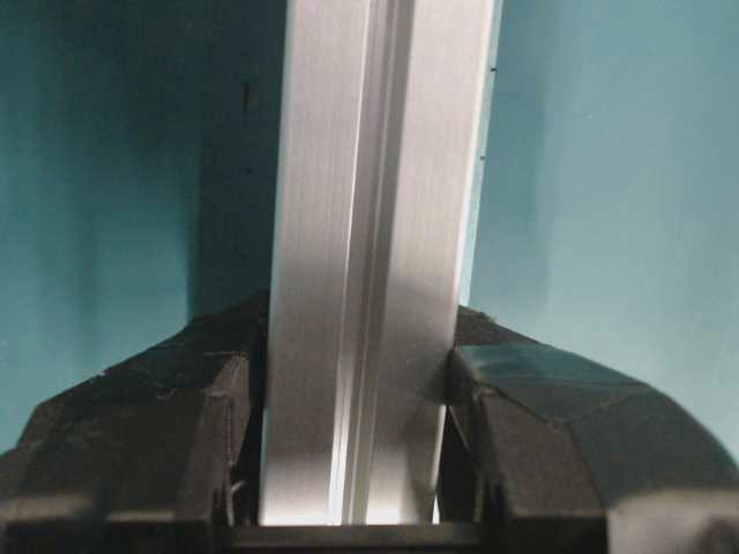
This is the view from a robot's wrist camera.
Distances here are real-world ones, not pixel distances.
the point at (x=79, y=341) → the point at (x=292, y=158) length: 8.0 cm
more remote of the point at (x=687, y=285) and the point at (x=424, y=492): the point at (x=687, y=285)
deeper object, the point at (x=38, y=179) vs the point at (x=292, y=158): the point at (x=38, y=179)
